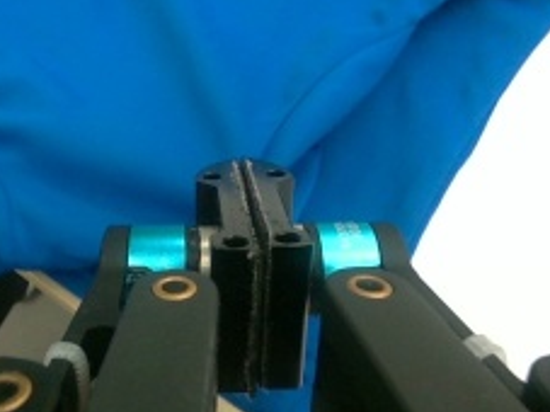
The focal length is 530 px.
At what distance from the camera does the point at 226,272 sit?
86 millimetres

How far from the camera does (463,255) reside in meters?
0.23

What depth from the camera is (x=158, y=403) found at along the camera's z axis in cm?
5.2

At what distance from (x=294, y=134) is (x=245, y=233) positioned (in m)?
0.10

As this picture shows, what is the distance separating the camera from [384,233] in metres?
0.10

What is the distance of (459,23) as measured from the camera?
0.23 metres

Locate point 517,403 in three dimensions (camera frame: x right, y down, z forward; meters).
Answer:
(0.024, 0.020, 0.058)

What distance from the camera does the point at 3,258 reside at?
0.552 feet

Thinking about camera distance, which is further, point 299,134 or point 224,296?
point 299,134

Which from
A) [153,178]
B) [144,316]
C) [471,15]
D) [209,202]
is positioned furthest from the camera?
[471,15]

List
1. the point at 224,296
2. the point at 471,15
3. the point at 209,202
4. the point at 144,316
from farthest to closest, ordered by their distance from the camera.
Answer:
the point at 471,15 > the point at 209,202 > the point at 224,296 > the point at 144,316

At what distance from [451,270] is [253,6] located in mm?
132

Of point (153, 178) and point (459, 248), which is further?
point (459, 248)

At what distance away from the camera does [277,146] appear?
17.9 cm

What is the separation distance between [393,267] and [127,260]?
0.04 metres

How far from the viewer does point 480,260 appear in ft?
0.76

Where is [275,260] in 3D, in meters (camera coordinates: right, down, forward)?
(0.000, 0.009, 0.086)

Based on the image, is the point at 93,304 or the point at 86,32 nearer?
the point at 93,304

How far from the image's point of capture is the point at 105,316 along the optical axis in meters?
0.07

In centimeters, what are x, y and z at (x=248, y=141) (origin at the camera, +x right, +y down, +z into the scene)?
(-1.0, -2.2, 18.0)

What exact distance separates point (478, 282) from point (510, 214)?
1.20 inches

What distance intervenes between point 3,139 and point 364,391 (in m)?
0.15
